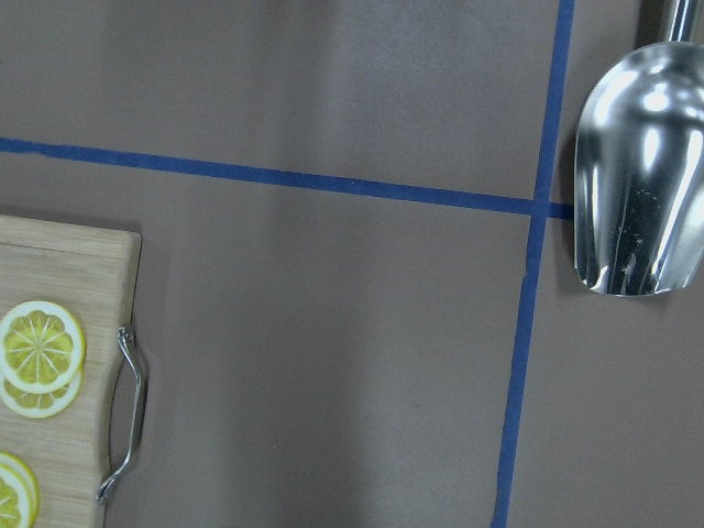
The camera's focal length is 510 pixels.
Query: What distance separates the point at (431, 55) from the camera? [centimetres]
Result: 33.8
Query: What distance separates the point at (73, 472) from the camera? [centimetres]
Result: 32.9
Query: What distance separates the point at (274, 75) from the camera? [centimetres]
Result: 34.3
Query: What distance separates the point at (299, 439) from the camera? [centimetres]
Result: 33.9
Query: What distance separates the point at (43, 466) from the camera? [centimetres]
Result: 32.9
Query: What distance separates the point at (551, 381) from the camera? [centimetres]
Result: 33.0
